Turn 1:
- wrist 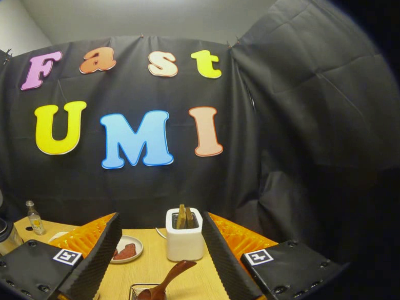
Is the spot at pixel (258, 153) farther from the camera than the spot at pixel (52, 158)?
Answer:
Yes.
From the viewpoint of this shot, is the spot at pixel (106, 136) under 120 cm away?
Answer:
Yes.
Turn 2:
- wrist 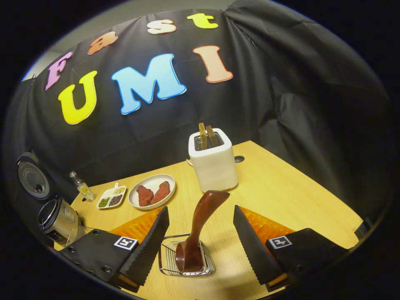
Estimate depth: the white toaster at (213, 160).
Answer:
33.5 cm from the camera.
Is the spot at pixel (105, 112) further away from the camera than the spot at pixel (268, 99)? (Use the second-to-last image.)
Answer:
No.
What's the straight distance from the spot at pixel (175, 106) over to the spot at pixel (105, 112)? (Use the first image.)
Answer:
Just about 38.4 cm.
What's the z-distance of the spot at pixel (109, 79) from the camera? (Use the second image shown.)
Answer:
Somewhere near 50.4 cm.
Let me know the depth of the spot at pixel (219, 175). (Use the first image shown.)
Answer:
The depth is 89.8 cm.
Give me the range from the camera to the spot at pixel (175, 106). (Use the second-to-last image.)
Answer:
Approximately 86.2 cm.
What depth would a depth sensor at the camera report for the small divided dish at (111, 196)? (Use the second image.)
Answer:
That's 47.2 cm.
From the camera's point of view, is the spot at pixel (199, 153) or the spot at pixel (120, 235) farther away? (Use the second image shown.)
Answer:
the spot at pixel (199, 153)
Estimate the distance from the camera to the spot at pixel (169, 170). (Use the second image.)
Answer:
Roughly 61.9 cm from the viewpoint.
